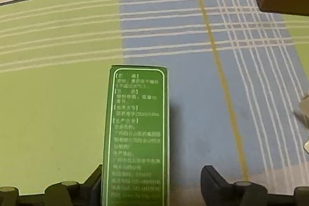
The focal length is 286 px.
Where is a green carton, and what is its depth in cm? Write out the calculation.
Pixel: (136, 158)
Opposite edges: (103, 155), (168, 158)
Span in the image = √((168 − 103)² + (158 − 155)²) = 65 px
Actual span ≈ 2.9 cm
Distance = focal length × actual span ÷ span in the image = 286 × 2.9 ÷ 65 = 12.8 cm
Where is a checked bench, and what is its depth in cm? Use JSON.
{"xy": [30, 32], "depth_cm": 21.0}
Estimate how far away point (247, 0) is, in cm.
23.6
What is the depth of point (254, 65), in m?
0.213
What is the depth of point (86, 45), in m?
0.208
